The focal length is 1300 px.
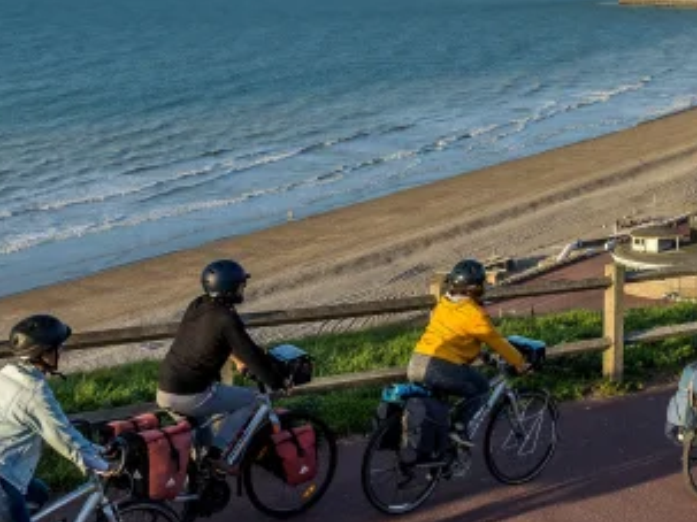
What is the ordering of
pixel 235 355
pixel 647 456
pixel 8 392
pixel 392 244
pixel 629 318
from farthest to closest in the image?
pixel 392 244, pixel 629 318, pixel 647 456, pixel 235 355, pixel 8 392

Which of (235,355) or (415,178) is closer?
(235,355)

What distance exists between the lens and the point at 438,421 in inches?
323

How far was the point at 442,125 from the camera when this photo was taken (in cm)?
6259

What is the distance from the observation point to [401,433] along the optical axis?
8.23 metres

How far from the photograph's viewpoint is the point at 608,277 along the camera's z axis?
11.0 m

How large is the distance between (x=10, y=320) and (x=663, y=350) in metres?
20.0

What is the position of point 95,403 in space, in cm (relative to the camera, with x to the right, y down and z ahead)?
(-225, 127, 1159)

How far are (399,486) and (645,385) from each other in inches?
152

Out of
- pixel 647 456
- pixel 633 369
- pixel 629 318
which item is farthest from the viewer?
pixel 629 318

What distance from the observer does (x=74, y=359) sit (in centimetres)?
2621

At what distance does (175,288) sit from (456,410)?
24145 mm

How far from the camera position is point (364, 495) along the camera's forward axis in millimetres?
8527

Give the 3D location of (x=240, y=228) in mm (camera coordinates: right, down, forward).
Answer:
(-3309, -978, 39997)

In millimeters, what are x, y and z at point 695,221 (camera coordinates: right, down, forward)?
(10514, -1181, 39172)

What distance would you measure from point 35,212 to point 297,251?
32.7 feet

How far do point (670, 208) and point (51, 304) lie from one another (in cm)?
2311

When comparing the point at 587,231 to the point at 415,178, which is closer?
the point at 587,231

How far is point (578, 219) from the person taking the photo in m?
42.1

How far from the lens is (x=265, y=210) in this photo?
42.6 metres

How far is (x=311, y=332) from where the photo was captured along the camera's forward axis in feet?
95.5

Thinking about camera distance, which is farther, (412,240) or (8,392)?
(412,240)

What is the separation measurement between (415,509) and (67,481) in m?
2.42
